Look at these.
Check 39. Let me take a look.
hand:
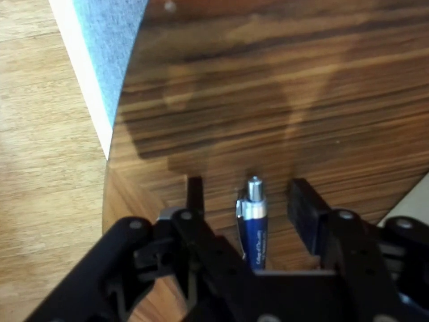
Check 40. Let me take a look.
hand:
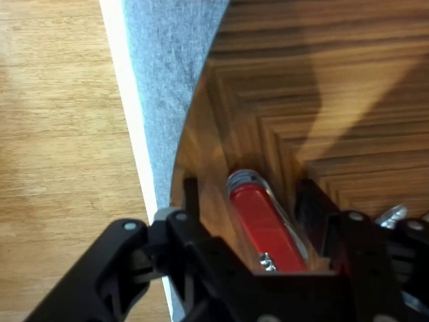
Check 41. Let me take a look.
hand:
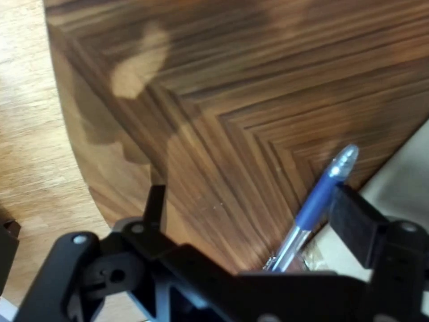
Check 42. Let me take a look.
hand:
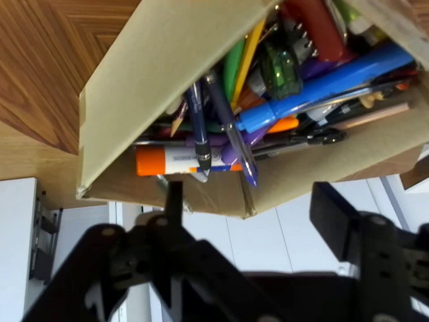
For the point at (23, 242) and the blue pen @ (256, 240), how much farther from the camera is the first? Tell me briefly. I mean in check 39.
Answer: About 43.5 in.
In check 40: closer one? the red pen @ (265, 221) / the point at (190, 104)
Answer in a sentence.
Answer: It looks like the point at (190, 104) is nearer.
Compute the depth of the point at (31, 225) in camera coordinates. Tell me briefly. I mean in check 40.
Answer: Maybe 55.7 in.
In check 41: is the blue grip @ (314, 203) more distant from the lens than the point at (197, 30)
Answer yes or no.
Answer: yes
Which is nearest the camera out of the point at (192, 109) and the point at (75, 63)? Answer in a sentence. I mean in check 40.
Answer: The point at (192, 109) is the nearer one.
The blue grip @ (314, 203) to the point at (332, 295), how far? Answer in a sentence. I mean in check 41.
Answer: I get 3.4 in.
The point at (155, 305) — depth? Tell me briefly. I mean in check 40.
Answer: Looks like 76.3 in.
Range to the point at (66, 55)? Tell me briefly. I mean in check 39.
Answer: 37.7 in or so.
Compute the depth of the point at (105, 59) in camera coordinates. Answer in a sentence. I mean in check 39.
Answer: That's 23.0 in.
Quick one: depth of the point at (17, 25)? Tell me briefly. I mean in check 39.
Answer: Roughly 35.3 in from the viewpoint.
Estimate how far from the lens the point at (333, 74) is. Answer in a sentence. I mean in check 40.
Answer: The point at (333, 74) sits about 5.4 in away.
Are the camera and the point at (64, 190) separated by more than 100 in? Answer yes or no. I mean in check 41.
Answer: no
